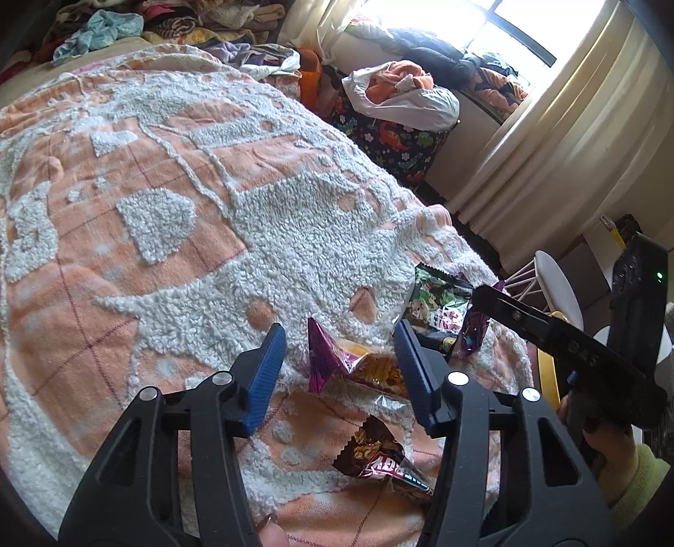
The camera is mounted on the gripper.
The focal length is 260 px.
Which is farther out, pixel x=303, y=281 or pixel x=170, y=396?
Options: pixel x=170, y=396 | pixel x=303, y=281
pixel x=303, y=281
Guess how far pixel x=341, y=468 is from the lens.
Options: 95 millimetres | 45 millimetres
95 millimetres
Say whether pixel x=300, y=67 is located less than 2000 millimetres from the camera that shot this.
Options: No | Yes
Yes
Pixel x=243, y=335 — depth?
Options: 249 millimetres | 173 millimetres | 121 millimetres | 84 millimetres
121 millimetres
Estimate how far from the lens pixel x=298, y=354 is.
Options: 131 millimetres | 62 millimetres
131 millimetres
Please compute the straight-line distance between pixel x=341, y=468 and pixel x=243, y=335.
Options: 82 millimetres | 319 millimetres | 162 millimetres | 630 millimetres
82 millimetres
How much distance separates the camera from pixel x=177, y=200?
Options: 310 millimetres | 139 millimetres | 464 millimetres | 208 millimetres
139 millimetres
